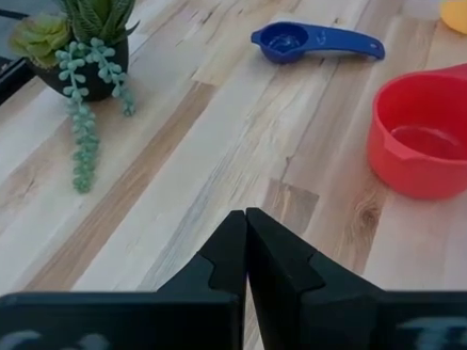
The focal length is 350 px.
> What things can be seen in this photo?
A red measuring cup, a blue measuring scoop, a succulent-like plant in a dark pot, part of a yellow object and a black gripper are in view on and above a wooden surface.
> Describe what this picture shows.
A black gripper is held over a light wooden surface with a red cup on the right, a blue scoop near the top and a potted plant at the upper left.
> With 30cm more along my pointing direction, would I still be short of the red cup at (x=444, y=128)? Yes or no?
No.
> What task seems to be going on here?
Possibly reaching for measuring cups
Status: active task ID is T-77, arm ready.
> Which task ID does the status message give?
The task ID is T-77.
